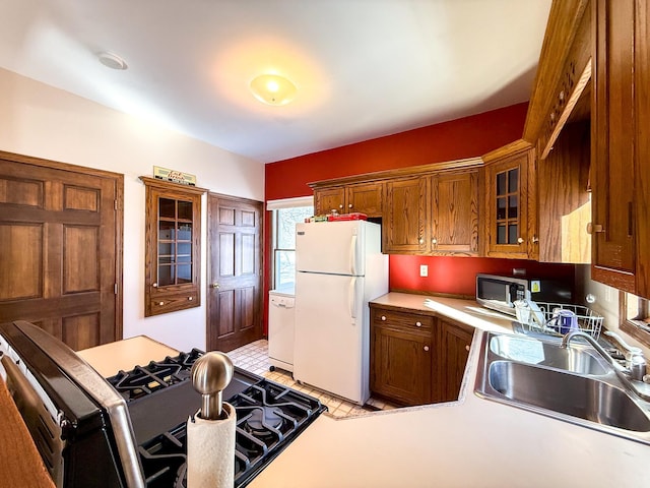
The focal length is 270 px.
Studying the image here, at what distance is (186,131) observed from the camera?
2.98m

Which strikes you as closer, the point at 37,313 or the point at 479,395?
the point at 479,395

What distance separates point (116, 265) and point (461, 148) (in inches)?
136

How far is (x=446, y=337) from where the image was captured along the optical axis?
2.12 metres

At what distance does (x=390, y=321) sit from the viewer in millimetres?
2426

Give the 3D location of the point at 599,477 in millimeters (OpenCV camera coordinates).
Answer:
(692, 587, 682)

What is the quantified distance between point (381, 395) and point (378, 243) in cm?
141

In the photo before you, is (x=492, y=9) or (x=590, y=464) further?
(x=492, y=9)

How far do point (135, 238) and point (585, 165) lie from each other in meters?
3.50

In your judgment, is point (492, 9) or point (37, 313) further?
point (37, 313)

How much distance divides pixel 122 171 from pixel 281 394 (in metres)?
2.67

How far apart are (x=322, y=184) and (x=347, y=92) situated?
1112 millimetres

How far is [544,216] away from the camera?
1.65m

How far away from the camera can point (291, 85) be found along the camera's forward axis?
2.00m

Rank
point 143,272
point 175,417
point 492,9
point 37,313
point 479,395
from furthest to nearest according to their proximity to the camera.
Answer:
1. point 143,272
2. point 37,313
3. point 492,9
4. point 479,395
5. point 175,417

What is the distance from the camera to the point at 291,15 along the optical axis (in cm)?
144

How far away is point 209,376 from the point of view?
0.39 meters

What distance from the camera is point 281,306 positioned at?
3123 millimetres

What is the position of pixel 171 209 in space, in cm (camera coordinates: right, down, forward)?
(-167, -37, 294)

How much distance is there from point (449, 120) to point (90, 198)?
3.38 metres

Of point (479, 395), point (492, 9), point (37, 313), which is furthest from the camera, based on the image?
point (37, 313)

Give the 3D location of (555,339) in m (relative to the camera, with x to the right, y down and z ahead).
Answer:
(1.34, 0.55, 1.58)

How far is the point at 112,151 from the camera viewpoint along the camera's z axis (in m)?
2.49
